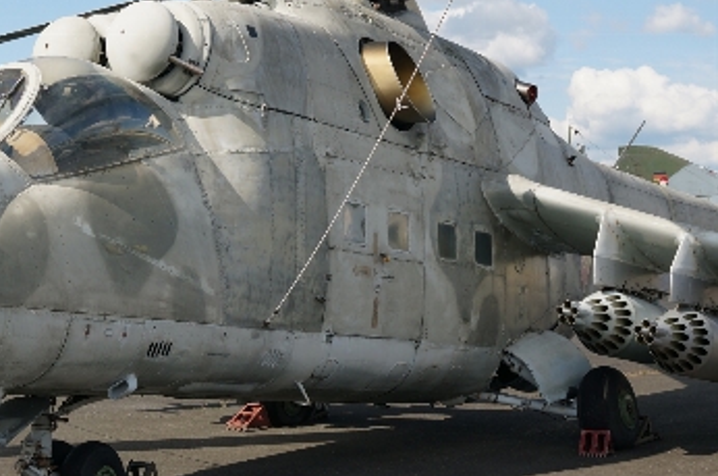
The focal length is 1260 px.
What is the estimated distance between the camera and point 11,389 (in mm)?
9152

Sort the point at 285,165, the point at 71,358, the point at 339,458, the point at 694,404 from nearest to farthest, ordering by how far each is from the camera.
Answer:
the point at 71,358 → the point at 285,165 → the point at 339,458 → the point at 694,404

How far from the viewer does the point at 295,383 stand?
11.2 m

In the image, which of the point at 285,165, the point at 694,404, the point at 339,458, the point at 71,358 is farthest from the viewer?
the point at 694,404

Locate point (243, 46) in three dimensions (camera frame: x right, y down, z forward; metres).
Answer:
(-1.02, -1.70, 11.13)

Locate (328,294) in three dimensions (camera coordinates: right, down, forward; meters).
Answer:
(-0.27, 0.50, 11.32)

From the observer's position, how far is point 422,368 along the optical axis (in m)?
12.5

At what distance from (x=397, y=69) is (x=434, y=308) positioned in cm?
240

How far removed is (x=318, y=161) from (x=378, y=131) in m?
1.06

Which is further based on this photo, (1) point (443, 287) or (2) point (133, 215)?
(1) point (443, 287)

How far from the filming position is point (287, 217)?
1100 cm

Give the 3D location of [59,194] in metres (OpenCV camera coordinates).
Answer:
(-2.23, -0.32, 9.26)

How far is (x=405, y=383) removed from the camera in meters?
12.4

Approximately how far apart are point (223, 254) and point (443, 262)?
3.13 metres

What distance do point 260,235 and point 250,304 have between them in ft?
1.98

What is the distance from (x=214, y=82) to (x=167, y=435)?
17.6 feet

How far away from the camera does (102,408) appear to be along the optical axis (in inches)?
673

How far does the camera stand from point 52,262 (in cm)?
903

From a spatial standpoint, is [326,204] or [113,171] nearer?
[113,171]

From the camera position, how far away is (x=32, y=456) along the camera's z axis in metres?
9.75

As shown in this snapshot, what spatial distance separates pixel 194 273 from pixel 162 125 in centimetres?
127

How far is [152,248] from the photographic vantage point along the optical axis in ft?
32.0

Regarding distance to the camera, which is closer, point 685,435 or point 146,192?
point 146,192
